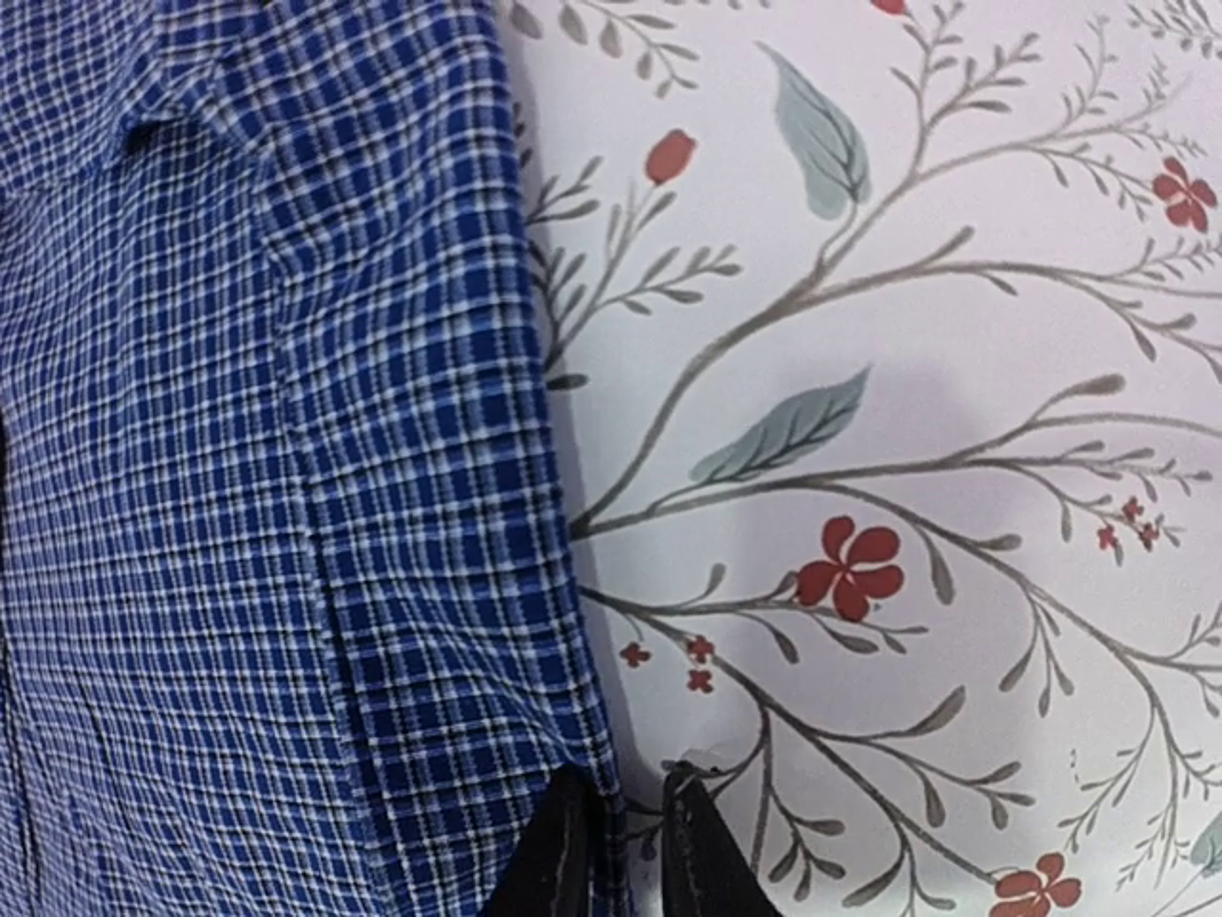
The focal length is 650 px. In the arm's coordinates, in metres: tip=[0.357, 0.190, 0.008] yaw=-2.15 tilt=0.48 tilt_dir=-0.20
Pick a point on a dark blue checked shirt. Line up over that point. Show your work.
Dark blue checked shirt: at (298, 686)
Going straight down, the gripper lands at: (624, 784)
Gap right in the picture ≈ -0.060 m
Gap up in the picture ≈ 0.011 m
Picture right, in the arm's axes = (cos(yaw), sin(yaw)) = (cos(-2.15), sin(-2.15)) = (-0.547, -0.837)
Picture up, in the arm's axes = (-sin(yaw), cos(yaw)) = (0.837, -0.547)
Move = gap right * picture right + gap up * picture up = -0.060 * (-0.547, -0.837) + 0.011 * (0.837, -0.547) = (0.042, 0.044) m
New position = tip + move = (0.357, 0.190) + (0.042, 0.044) = (0.399, 0.234) m
Distance to move = sqrt(0.042^2 + 0.044^2) = 0.061 m
Already lined up (within 0.02 m)? 0.061 >= 0.02, so no
